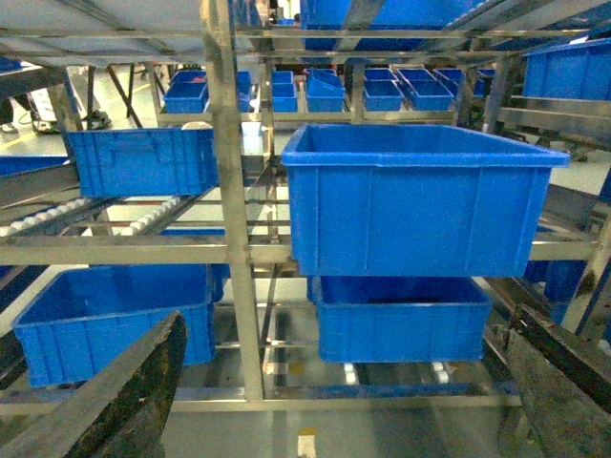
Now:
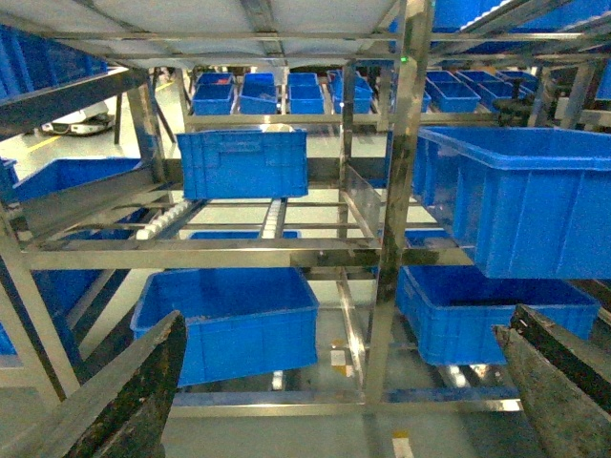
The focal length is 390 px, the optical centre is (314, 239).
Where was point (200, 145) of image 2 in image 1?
[93, 143]
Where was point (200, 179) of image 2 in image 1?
[96, 177]
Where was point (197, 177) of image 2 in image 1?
[92, 175]
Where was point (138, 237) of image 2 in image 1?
[7, 233]
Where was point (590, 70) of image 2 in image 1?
[504, 67]
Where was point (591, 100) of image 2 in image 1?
[507, 98]
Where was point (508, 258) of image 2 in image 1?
[315, 255]
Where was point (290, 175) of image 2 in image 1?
[185, 172]
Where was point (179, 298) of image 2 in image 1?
[90, 295]
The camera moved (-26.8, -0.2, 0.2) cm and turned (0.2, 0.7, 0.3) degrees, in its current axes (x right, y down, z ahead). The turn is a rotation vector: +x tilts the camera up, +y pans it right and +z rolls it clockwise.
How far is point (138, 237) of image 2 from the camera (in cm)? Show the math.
Match in image 1: (7, 233)
Lens distortion: small
With the camera's turn undone = (7, 233) rotated by (-0.2, -0.7, -0.3) degrees = (-1, 236)
Parallax in x = -1 - 138 = -139 px
Pixels from centre = -1 - 314 = -315 px
Depth = (focal length * move right - pixels from centre * move ahead) / parallax = (390 * (-26.8) - (-315) * 0.2) / (-139) = (-10452 - (-63)) / (-139) = -10389 / (-139) = 74.7 cm
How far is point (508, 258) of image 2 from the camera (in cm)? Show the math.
Match in image 1: (315, 255)
Lens distortion: small
With the camera's turn undone = (315, 255) rotated by (-0.2, -0.7, -0.3) degrees = (310, 256)
Parallax in x = 310 - 508 = -198 px
Pixels from centre = 310 - 314 = -4 px
Depth = (focal length * move right - pixels from centre * move ahead) / parallax = (390 * (-26.8) - (-4) * 0.2) / (-198) = (-10452 - (-0.8)) / (-198) = -10451.2 / (-198) = 52.8 cm
